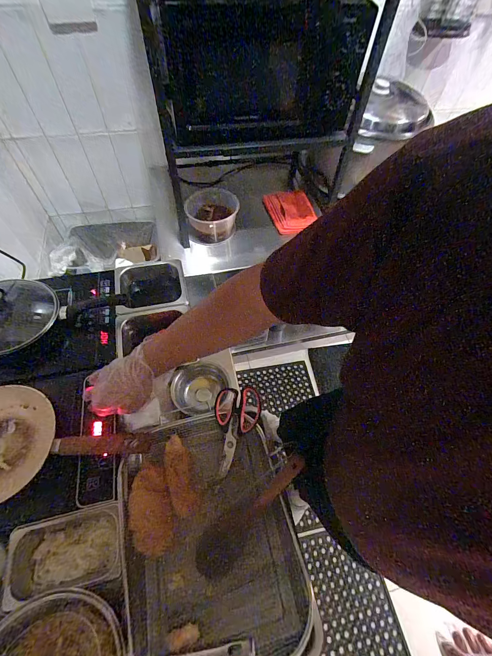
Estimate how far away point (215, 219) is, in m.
0.88
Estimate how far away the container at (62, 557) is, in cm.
47.4
